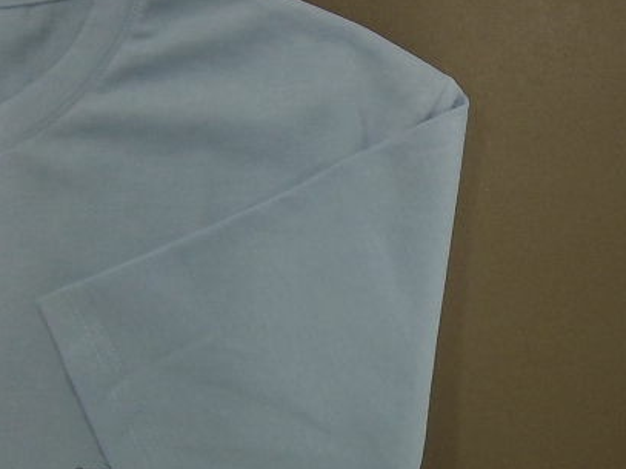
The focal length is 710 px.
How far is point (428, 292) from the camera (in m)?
0.314
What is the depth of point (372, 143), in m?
0.316
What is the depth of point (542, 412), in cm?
31.5
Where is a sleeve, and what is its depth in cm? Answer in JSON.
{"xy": [248, 362], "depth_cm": 30.5}
